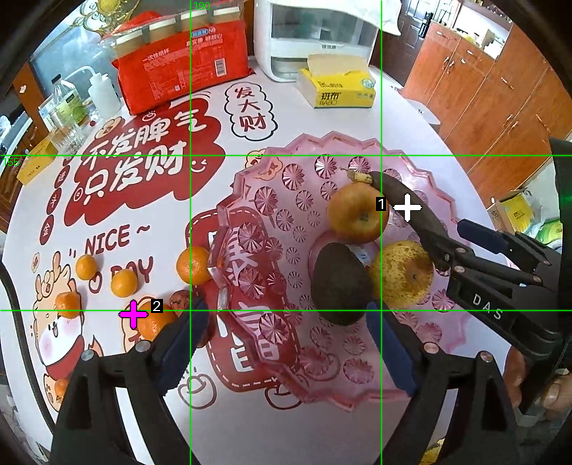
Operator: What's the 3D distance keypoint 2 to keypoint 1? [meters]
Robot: 0.327 m.
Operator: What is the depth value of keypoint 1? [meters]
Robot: 0.207 m.
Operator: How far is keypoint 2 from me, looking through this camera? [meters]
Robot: 0.199 m.
